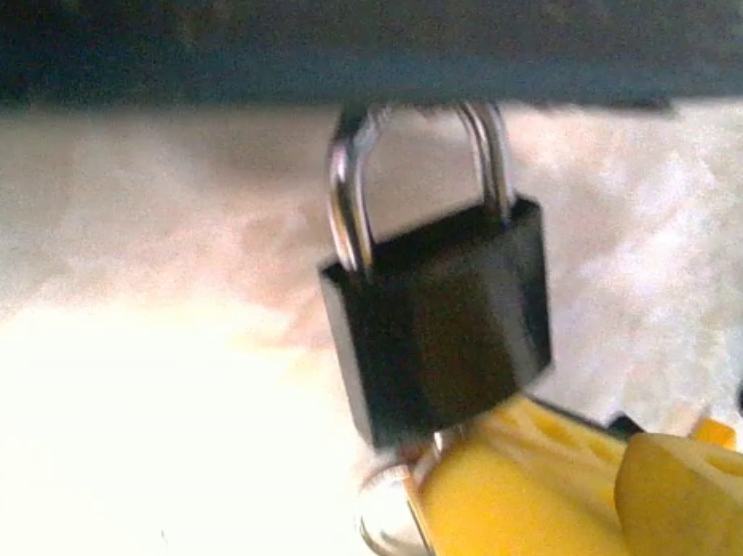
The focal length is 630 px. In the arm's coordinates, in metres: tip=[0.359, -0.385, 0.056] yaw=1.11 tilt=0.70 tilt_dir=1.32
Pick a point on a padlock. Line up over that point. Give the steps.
Padlock: pixel (438, 312)
Where the gripper would land: (180, 366)
Error right in the picture: about 0.012 m
Error up in the picture: about 0.026 m
Picture right, in the arm's axes = (cos(yaw), sin(yaw)) = (cos(1.11), sin(1.11)) = (0.445, 0.896)
Picture up, in the arm's axes = (-sin(yaw), cos(yaw)) = (-0.896, 0.445)
Move = error right * picture right + error up * picture up = 0.012 * (0.445, 0.896) + 0.026 * (-0.896, 0.445) = (-0.018, 0.022) m
New position = tip + move = (0.359, -0.385) + (-0.018, 0.022) = (0.341, -0.363) m
Distance to move = sqrt((-0.018)^2 + 0.022^2) = 0.028 m
Lined up to begin with (within 0.02 m)? 0.028 >= 0.02, so no
